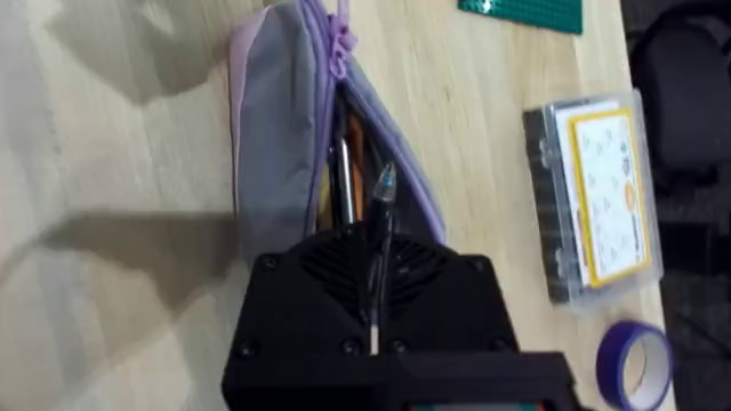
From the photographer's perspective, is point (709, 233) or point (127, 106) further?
point (709, 233)

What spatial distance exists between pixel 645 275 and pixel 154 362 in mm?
449

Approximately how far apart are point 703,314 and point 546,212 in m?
2.337

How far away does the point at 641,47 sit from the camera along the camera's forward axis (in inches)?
48.61

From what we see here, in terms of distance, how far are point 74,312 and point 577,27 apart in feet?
1.639

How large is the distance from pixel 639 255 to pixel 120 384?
457 mm

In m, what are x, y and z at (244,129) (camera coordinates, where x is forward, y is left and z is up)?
(0.258, 0.077, 0.043)

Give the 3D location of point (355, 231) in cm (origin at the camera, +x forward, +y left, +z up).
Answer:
(17.1, 0.6, -1.3)

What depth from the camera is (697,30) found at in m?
1.343

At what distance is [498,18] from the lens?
39.4cm

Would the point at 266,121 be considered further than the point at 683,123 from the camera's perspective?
No

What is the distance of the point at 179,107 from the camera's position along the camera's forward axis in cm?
27.3

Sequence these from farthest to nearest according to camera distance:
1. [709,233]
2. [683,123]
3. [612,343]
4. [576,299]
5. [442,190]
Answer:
[683,123]
[709,233]
[612,343]
[576,299]
[442,190]

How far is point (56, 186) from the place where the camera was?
0.798ft

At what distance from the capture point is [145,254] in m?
0.262

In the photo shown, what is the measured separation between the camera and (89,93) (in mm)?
252

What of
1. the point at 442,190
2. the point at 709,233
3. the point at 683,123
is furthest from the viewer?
the point at 683,123

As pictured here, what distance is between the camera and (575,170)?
382mm

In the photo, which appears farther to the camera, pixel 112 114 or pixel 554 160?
pixel 554 160

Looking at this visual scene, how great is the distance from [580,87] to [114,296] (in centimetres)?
45.9

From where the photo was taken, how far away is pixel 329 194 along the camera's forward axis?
27.8 centimetres

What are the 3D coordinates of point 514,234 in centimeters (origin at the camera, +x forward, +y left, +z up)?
(39.6, -13.7, -3.3)

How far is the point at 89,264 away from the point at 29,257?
0.029 m
